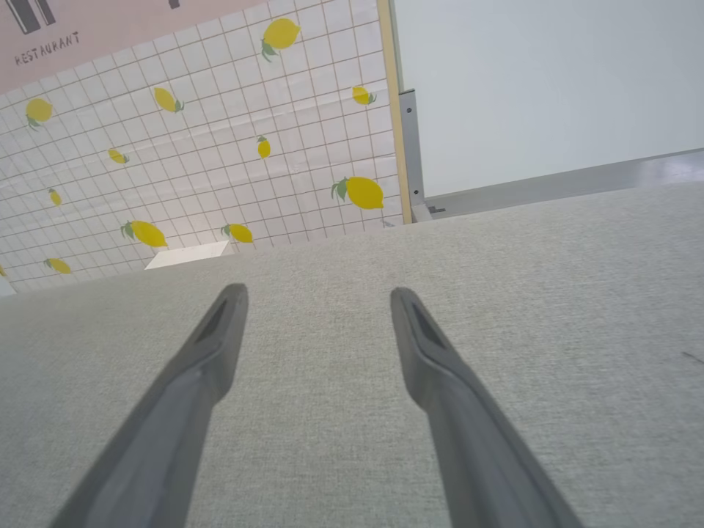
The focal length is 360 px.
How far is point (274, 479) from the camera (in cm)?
16.7
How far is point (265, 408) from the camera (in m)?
0.201
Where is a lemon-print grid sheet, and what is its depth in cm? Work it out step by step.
Location: (88, 180)
Edges: (132, 47), (167, 248)
Size in pixels = sqrt((167 - 132)^2 + (248 - 47)^2) = 204 px
Physical size ≈ 46.5 cm
Depth = focal length * physical size / size in pixels = 360 * 46.5 / 204 = 82.1 cm
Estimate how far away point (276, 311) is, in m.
0.275
